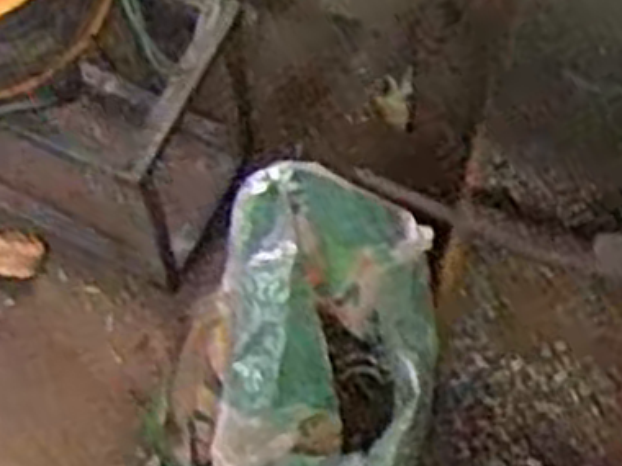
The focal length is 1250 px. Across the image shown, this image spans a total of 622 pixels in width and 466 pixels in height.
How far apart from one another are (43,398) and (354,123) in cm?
51.9

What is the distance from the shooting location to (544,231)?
106.5 cm

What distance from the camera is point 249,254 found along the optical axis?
3.097ft

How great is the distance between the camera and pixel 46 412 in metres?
1.421

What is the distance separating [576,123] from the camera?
1.031 m

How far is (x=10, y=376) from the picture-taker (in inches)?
56.67

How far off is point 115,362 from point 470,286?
0.516 meters

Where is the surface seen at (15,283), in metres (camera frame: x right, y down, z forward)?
(-0.348, 0.060, 1.463)

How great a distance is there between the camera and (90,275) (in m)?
1.446

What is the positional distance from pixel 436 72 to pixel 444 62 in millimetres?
17

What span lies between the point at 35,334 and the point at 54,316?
31 millimetres

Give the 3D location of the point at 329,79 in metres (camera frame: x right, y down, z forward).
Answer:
(0.023, -0.192, 1.560)

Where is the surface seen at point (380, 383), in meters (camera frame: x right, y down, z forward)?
(0.060, 0.131, 1.102)

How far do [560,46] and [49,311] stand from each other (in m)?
0.716

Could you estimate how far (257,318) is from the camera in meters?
0.951

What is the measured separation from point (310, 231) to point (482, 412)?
209 millimetres

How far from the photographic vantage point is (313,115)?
5.226 ft

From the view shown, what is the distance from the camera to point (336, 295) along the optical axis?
109.8 centimetres
